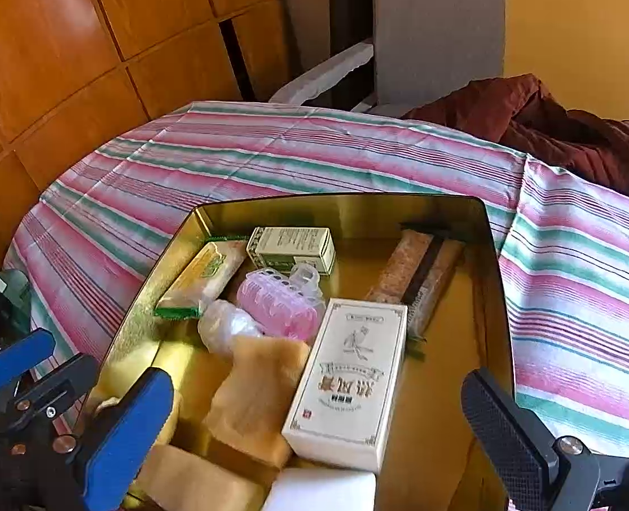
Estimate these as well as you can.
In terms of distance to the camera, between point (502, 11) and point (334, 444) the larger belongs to point (502, 11).
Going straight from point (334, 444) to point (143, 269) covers 31.1 cm.
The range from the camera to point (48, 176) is 67.1 cm.
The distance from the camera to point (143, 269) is 37.0 cm.
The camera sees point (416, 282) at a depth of 25.3 cm.
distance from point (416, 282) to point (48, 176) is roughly 88.5 cm
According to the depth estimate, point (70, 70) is 62.4 cm from the camera.
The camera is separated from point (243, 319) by 24.6 cm.
